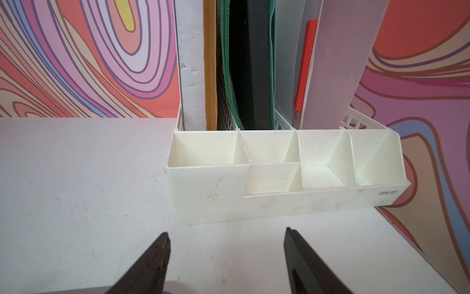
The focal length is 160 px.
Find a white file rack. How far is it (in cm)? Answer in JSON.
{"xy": [211, 195], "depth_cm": 18.9}
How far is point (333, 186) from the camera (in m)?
0.251
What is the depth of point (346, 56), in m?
0.201
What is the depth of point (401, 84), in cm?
25.5
